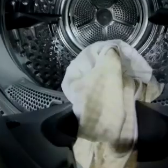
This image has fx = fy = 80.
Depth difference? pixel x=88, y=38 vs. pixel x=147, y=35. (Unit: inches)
6.3
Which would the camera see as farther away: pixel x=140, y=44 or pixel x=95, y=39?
pixel x=95, y=39
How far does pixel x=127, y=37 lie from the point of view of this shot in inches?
13.5
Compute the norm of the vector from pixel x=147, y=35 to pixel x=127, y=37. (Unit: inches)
4.3
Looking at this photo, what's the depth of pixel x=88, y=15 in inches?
13.9
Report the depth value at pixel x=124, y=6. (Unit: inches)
10.1
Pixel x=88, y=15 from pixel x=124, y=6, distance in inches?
8.0
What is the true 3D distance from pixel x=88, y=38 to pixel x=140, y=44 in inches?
11.9
